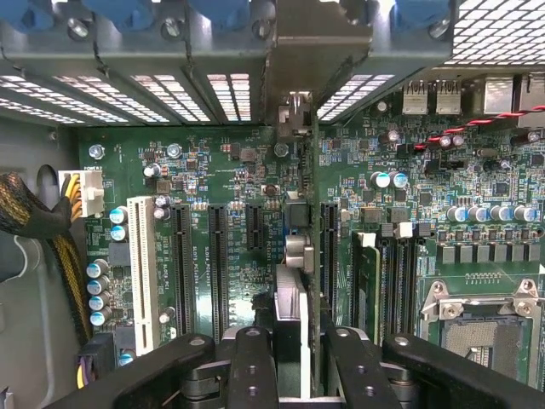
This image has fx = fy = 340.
Query: what depth is the spot at column 27, row 366 at
Report lengths in centimeters. Return JSON.
Result: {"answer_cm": 14.8}
Query: what depth is the spot at column 450, row 131 at
Report lengths in centimeters. Return JSON.
Result: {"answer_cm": 15.5}
Query: what depth is the spot at column 443, row 176 at
Report lengths in centimeters. Return JSON.
Result: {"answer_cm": 19.1}
